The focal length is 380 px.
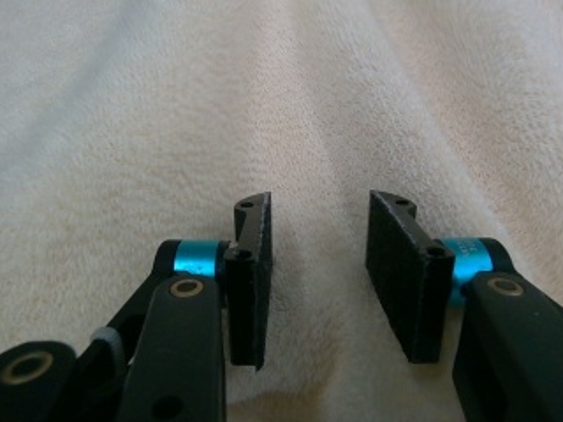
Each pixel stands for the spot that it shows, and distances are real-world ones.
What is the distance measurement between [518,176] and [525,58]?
49mm

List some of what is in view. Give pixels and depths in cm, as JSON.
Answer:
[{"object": "towel", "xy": [305, 106], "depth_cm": 15.9}]

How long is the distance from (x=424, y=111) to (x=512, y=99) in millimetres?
34

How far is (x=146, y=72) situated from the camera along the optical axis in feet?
0.549

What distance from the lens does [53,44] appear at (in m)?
0.184

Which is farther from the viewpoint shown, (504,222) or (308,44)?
(308,44)

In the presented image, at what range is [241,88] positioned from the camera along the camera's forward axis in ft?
0.538

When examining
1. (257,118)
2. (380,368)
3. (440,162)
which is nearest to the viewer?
(380,368)

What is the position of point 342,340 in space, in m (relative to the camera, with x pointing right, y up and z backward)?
(0.017, -0.036, -0.106)

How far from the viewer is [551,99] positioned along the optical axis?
0.468 feet

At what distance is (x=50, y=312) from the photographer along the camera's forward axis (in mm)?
126

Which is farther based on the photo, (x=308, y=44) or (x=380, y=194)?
(x=308, y=44)

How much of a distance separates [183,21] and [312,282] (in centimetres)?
13.6

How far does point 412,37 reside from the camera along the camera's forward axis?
168 mm

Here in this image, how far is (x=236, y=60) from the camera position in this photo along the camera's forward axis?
0.169 m

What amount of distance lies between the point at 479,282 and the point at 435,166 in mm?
65

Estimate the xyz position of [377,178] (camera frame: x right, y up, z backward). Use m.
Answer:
(0.033, 0.011, -0.133)

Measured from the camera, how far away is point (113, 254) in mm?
135
